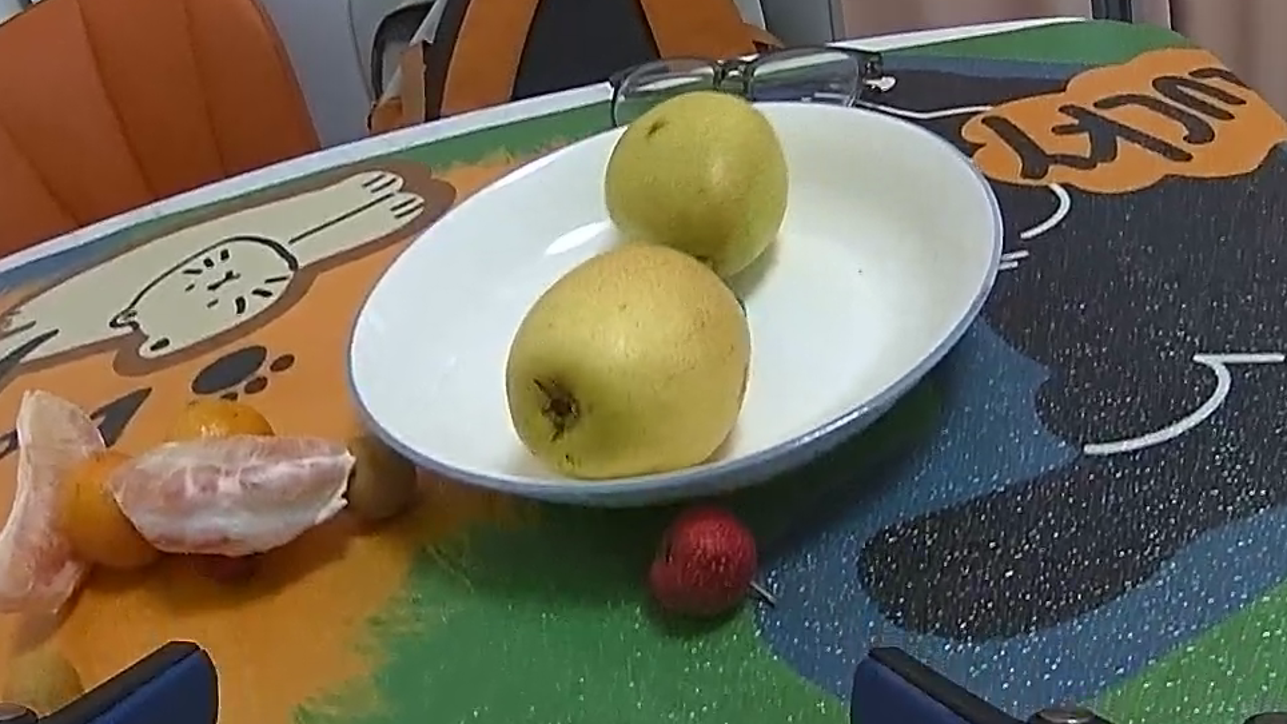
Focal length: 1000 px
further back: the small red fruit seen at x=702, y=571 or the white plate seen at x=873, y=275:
the white plate
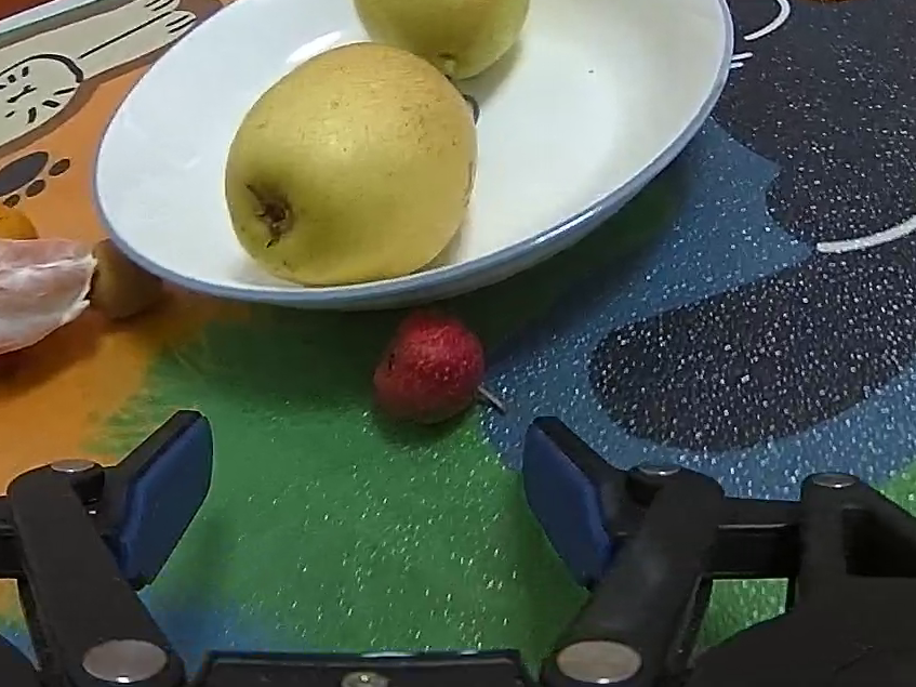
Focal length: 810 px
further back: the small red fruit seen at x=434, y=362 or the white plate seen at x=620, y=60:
the white plate
